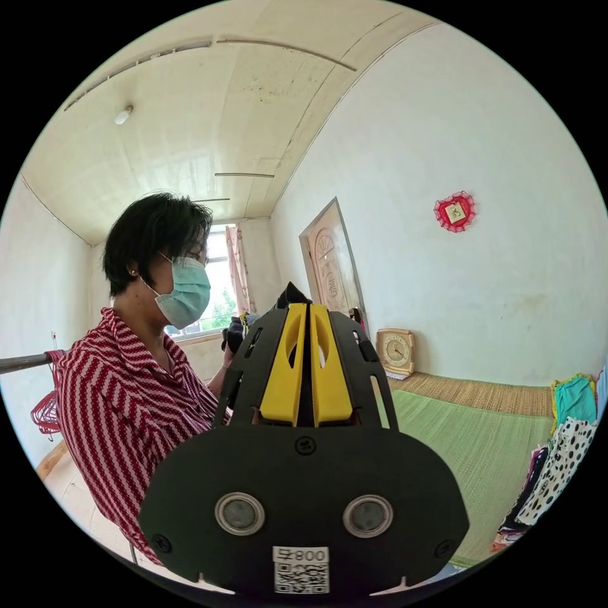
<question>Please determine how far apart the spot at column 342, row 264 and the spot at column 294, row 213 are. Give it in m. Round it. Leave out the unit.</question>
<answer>1.3</answer>
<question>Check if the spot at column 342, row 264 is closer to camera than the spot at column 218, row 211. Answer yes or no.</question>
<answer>yes</answer>
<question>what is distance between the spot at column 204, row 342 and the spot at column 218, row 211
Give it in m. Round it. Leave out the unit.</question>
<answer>2.5</answer>
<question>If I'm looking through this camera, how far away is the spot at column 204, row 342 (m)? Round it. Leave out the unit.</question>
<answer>3.0</answer>
